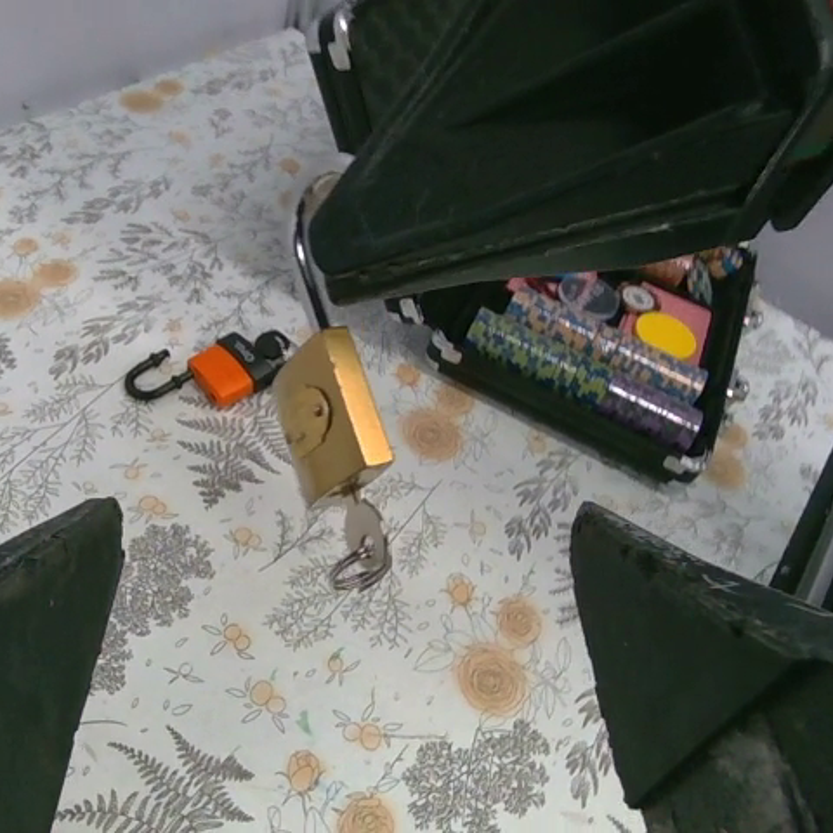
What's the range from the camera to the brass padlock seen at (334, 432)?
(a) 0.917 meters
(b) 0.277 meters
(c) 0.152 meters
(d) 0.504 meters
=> (c)
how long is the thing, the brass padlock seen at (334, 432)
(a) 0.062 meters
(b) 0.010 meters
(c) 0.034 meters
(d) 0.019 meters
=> (c)
